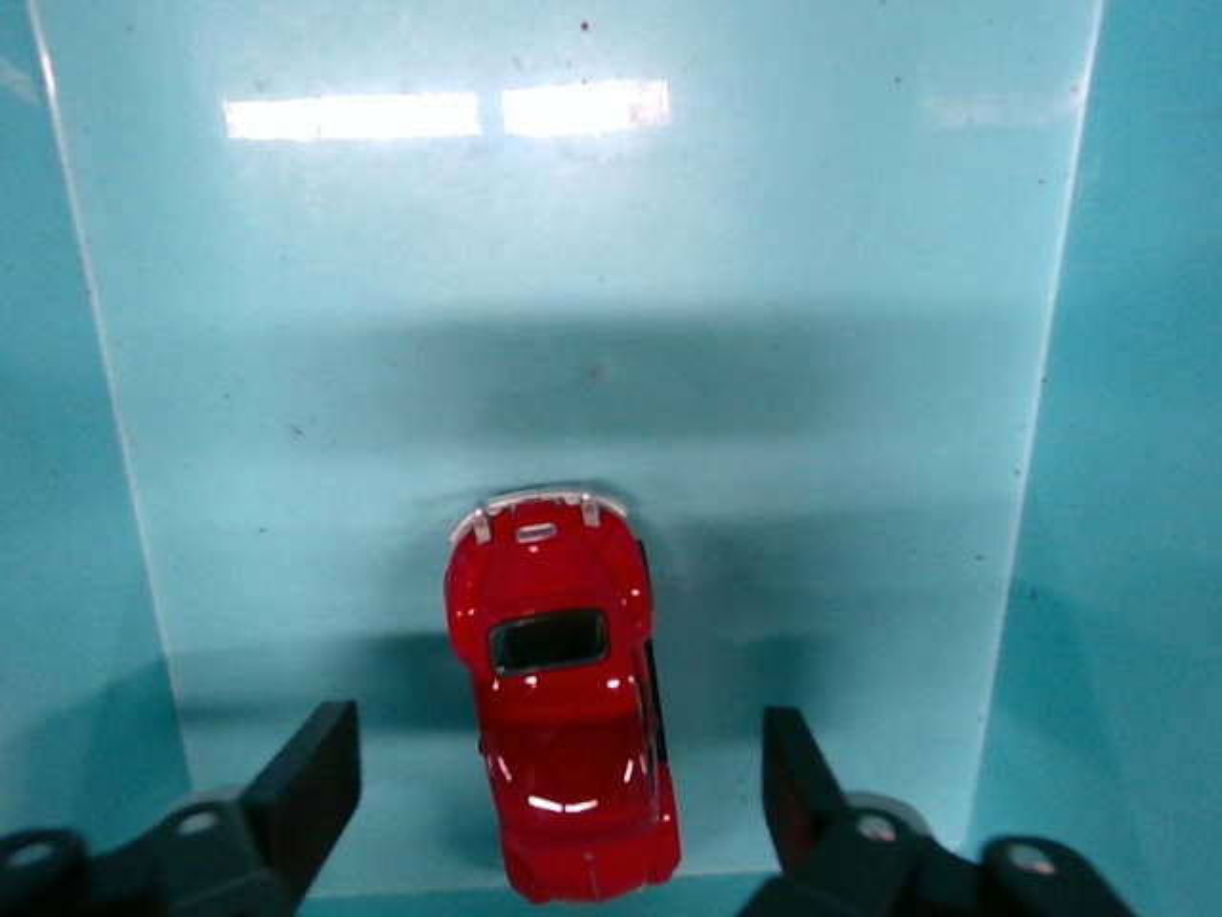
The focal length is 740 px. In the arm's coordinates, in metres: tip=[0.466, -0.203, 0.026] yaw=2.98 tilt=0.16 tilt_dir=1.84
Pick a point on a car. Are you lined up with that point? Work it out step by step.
Car: at (548, 593)
Spot straight below the gripper: (567, 730)
Gap right in the image ≈ -0.003 m
Gap up in the image ≈ 0.034 m
Image right, in the arm's axes = (cos(yaw), sin(yaw)) = (cos(2.98), sin(2.98)) = (-0.987, 0.161)
Image up, in the arm's axes = (-sin(yaw), cos(yaw)) = (-0.161, -0.987)
Move = gap right * image right + gap up * image up = -0.003 * (-0.987, 0.161) + 0.034 * (-0.161, -0.987) = (-0.003, -0.034) m
Goal = tip + move = (0.466, -0.203) + (-0.003, -0.034) = (0.463, -0.237) m
Distance to move = sqrt((-0.003)^2 + (-0.034)^2) = 0.034 m
Lined up (within 0.02 m)? 0.034 >= 0.02, so no
